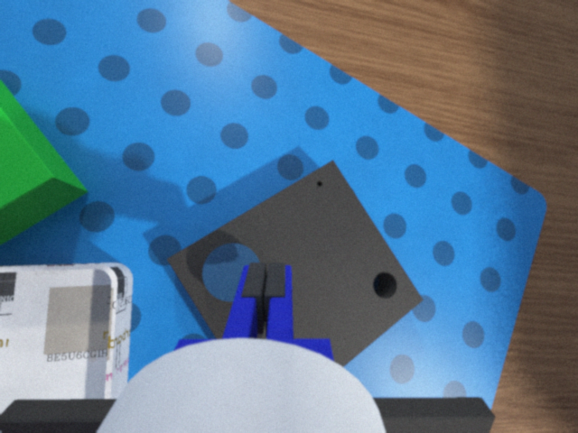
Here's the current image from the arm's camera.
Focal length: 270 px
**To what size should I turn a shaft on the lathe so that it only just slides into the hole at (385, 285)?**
0.8in

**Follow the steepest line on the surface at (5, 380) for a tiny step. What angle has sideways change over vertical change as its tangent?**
90°

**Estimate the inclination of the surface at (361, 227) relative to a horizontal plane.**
0°

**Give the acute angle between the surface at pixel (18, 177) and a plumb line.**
90°

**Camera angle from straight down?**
14°

